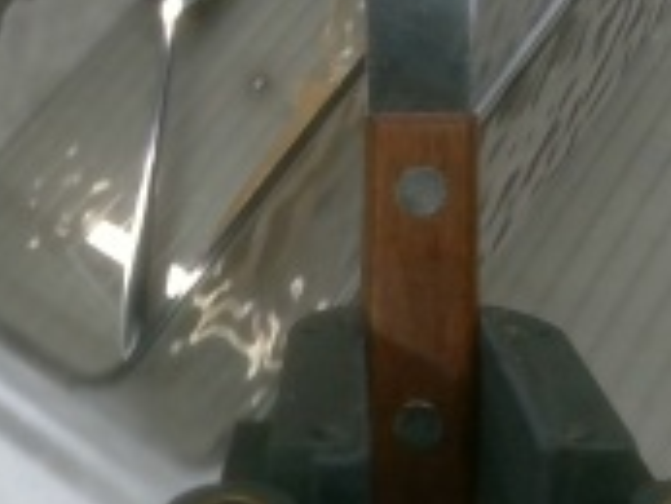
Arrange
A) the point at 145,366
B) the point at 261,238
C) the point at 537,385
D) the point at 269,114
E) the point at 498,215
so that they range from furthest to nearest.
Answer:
the point at 269,114 → the point at 498,215 → the point at 261,238 → the point at 145,366 → the point at 537,385

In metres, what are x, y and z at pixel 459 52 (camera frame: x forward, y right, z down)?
(0.087, 0.013, -0.020)

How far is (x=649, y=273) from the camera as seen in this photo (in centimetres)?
25.7

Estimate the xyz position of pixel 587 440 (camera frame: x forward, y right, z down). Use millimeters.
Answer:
(68, 21, 16)

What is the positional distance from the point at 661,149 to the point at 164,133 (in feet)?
0.568

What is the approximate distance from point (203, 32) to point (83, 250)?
0.101 m

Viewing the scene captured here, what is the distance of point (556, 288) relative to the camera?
0.258m

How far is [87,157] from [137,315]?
73 millimetres

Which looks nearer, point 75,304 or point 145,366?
point 145,366

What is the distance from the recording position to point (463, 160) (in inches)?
3.33

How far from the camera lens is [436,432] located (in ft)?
0.277

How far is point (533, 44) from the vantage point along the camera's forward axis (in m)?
0.207

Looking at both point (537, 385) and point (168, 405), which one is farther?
point (168, 405)

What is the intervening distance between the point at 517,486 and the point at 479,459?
0.012 m

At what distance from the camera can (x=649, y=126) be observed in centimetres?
28.5

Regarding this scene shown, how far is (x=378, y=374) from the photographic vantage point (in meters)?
0.085

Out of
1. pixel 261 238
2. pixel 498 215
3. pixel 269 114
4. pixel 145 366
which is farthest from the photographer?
pixel 269 114

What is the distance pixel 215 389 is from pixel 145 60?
0.162m

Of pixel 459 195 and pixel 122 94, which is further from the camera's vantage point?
pixel 122 94

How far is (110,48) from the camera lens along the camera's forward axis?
0.339 metres

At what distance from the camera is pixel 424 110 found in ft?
0.285

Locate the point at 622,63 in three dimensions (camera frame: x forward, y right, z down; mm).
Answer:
(283, 95, -62)

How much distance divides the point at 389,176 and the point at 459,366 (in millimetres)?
20
